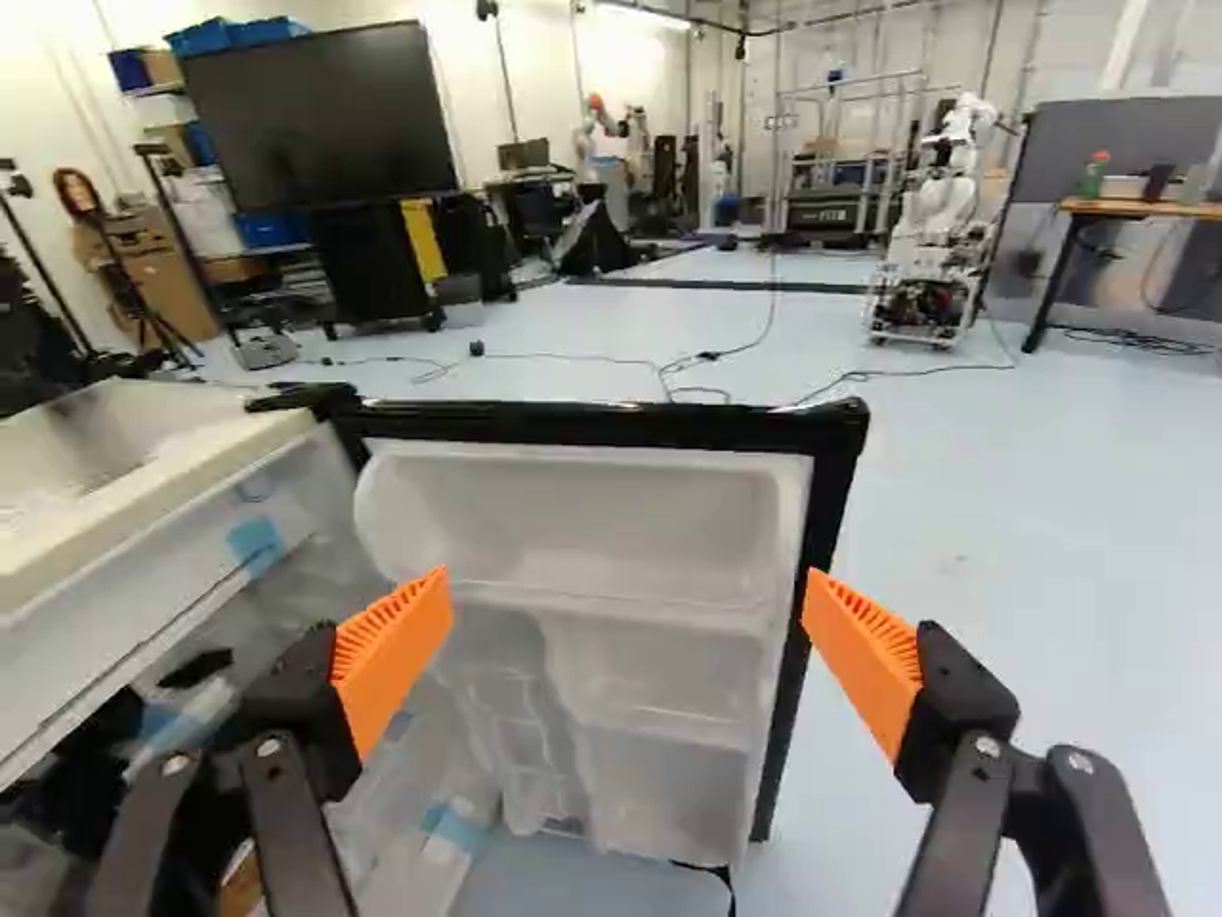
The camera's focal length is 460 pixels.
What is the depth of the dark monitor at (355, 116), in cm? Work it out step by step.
Actual size ≈ 158.7 cm
Edges: (212, 143), (439, 101)
Size in pixels = sqrt((439 - 212)^2 + (143 - 101)^2) = 231 px
Depth = focal length * actual size / size in pixels = 460 * 158.7 / 231 = 316.0 cm
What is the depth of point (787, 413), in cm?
35.5
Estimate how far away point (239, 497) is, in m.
0.441
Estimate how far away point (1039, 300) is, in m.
2.698
